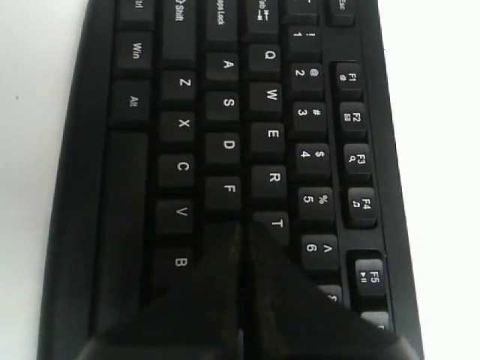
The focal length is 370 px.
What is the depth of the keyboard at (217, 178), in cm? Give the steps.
Actual size ≈ 14.1 cm
Opposite edges: (57, 180), (399, 176)
Apparent size = √((399 − 57)² + (180 − 176)²) = 342 px
Depth = focal length × actual size ÷ apparent size = 370 × 14.1 ÷ 342 = 15.3 cm
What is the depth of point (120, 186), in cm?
14.6
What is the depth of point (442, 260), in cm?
16.9
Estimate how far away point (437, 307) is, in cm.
16.3
